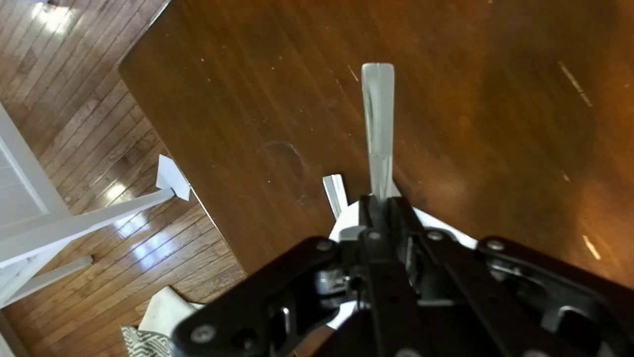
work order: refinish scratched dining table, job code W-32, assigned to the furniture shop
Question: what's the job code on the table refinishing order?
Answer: W-32

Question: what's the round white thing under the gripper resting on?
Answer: it's resting on the brown wooden tabletop.

Question: How much distance separates the camera from the point at (x=379, y=114)?
Answer: 15.9 cm

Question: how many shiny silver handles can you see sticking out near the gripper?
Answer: there are two silver handles.

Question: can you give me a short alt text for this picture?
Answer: a black gripper reaches down over a worn brown table in a room with a wood floor.

Question: The point at (x=551, y=334) is how far from the camera?
Answer: 7.5 cm

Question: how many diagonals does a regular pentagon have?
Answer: a regular pentagon has five diagonals.

Question: How far is the point at (x=379, y=114) away from the point at (x=50, y=285)?
Answer: 234.9 cm

